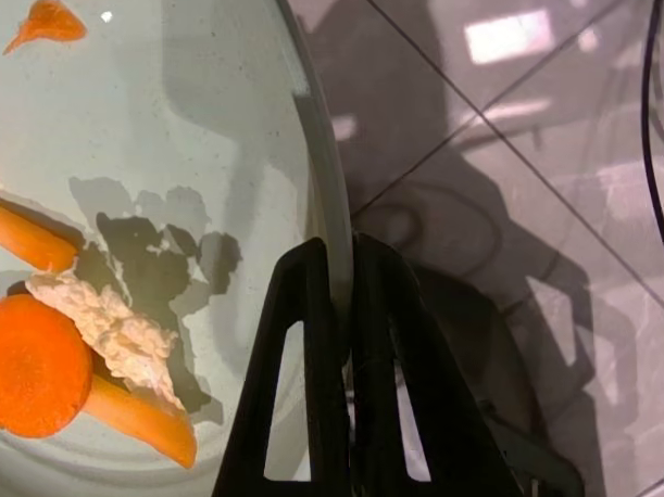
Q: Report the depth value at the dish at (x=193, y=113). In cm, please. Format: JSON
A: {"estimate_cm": 13.9}
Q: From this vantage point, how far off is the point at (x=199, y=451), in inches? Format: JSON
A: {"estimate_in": 6.6}
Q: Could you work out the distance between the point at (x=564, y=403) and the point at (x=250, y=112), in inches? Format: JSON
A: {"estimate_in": 28.3}
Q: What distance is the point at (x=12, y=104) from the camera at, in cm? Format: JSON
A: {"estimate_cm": 15.7}
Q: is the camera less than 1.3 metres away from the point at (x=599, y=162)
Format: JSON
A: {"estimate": true}
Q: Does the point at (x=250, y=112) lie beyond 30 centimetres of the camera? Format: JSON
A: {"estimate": false}
